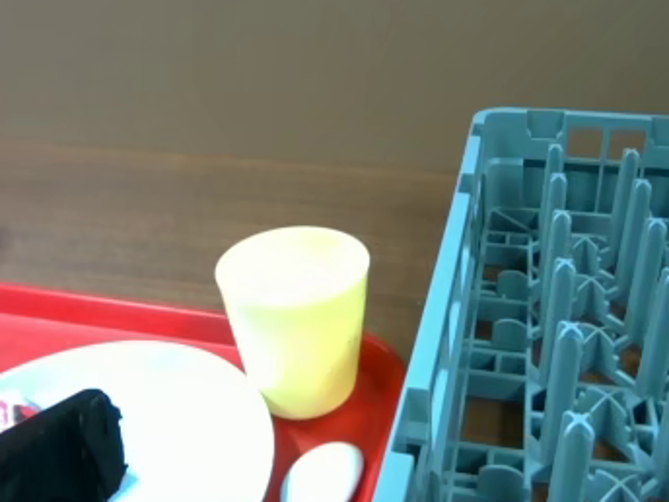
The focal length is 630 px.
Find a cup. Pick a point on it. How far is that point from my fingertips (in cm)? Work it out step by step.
Where the fingertips would meet: pixel (416, 422), depth ≈ 9.5 cm
Cup: pixel (294, 320), depth ≈ 29.6 cm
Forward = object depth - fingertip depth = 29.6 - 9.5 = 20.1 cm
Right of the fingertips ≈ -5.7 cm
Down from the fingertips ≈ 2.6 cm
Total distance = √(forward² + right² + down²) = √(20.1² + (-5.7)² + 2.6²) = 21.1 cm
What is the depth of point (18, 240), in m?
0.518
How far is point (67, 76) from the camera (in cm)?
67.0
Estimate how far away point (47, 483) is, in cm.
7.7
